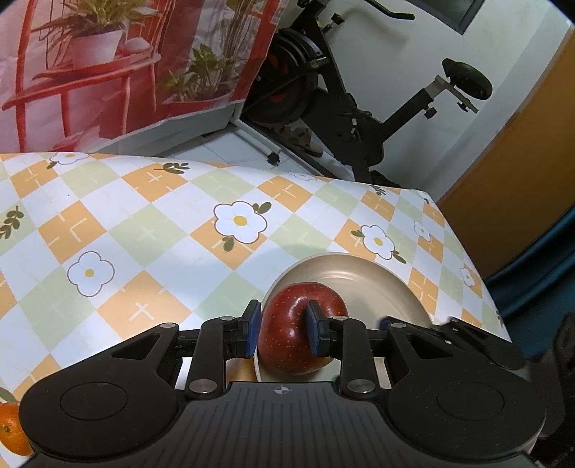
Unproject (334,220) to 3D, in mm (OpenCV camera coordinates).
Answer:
(64, -29, 327)

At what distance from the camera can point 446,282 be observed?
13.42 inches

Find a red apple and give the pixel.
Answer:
(288, 342)

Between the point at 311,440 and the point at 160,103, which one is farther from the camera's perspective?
the point at 160,103

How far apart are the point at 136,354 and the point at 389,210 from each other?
0.393m

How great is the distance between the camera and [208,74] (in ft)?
2.529

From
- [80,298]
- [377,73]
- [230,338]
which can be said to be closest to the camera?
[230,338]

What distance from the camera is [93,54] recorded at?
1.263 ft

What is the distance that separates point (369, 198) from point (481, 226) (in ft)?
1.748

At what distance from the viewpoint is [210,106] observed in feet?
2.991

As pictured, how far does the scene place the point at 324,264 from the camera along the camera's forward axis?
0.808 ft

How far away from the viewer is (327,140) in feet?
3.652

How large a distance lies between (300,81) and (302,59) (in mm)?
101

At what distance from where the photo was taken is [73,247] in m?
0.182

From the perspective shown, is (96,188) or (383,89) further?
(383,89)

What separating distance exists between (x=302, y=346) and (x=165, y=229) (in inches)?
6.45

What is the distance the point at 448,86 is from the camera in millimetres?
703

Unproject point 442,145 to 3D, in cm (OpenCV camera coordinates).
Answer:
(76.0, -46.7, 104.9)

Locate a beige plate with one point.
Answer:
(377, 288)

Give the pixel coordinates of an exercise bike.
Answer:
(341,108)
